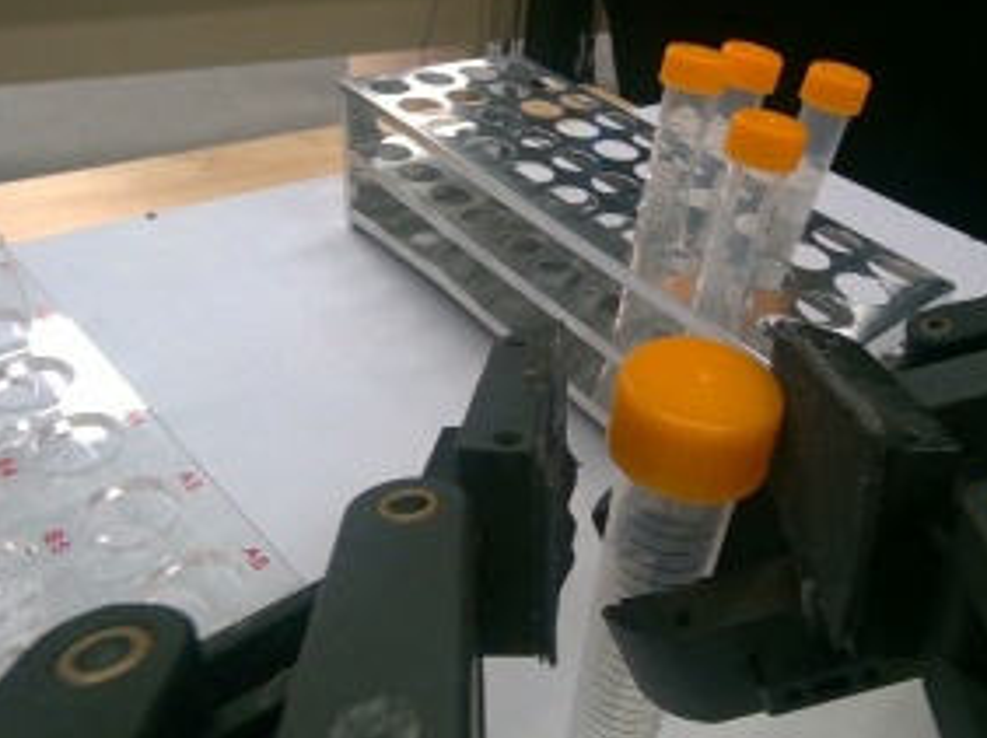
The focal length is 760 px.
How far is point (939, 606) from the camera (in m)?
0.069
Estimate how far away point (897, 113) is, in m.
1.080
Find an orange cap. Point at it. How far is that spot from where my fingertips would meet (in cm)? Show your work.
Where the fingertips would meet: at (659, 387), depth: about 11.2 cm
Orange cap: at (698, 400), depth: about 8.7 cm
Forward = object depth - fingertip depth = 8.7 - 11.2 = -2.5 cm
Right of the fingertips: about 0.2 cm
Down from the fingertips: about 0.1 cm
Straight-line distance = sqrt(forward^2 + right^2 + down^2) = sqrt((-2.5)^2 + 0.2^2 + 0.1^2) = 2.5 cm
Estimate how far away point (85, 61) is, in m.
1.292
